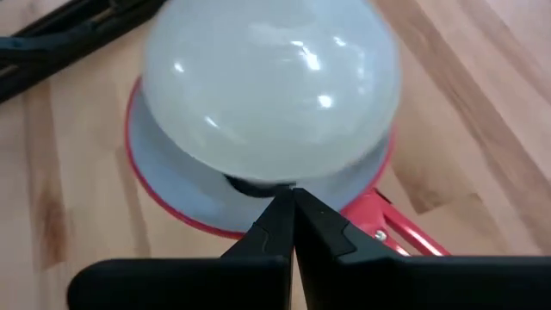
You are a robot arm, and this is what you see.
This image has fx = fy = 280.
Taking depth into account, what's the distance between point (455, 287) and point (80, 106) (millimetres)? 405 mm or so.
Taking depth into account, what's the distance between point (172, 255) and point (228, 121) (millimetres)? 208 mm or so.
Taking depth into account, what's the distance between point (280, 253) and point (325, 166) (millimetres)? 41 mm or so.
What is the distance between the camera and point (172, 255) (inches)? 10.2 in from the camera.
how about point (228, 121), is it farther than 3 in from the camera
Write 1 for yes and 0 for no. 1
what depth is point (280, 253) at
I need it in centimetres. It's 6.1 cm away.
